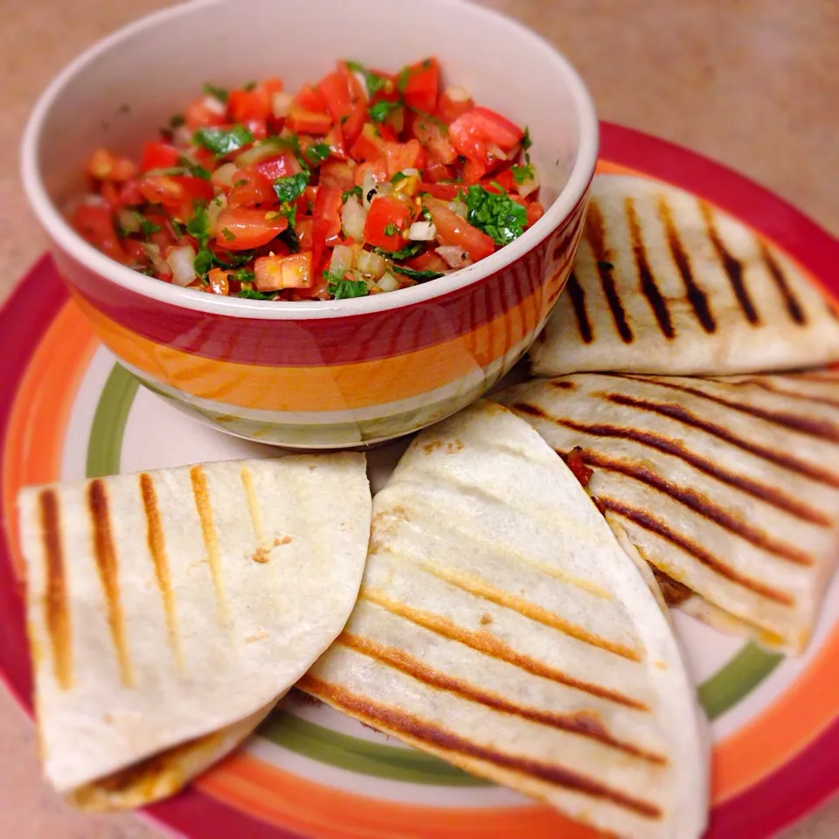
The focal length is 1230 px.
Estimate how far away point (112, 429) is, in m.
0.357
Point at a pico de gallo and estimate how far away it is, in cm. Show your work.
Position in the image: (316, 188)
Edges: (72, 212), (533, 167)
Apparent size = sqrt((533 - 72)**2 + (212 - 167)**2) = 463 px
Physical size ~ 13.4 cm
Depth = focal length * physical size / apparent size = 1230 * 13.4 / 463 = 35.6 cm
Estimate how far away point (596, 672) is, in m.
0.302
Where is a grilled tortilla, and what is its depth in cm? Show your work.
Position in the image: (182, 611)
Edges: (43, 747), (363, 456)
Apparent size = sqrt((363 - 43)**2 + (747 - 456)**2) = 433 px
Physical size ~ 10.7 cm
Depth = focal length * physical size / apparent size = 1230 * 10.7 / 433 = 30.4 cm
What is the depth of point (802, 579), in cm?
31.6
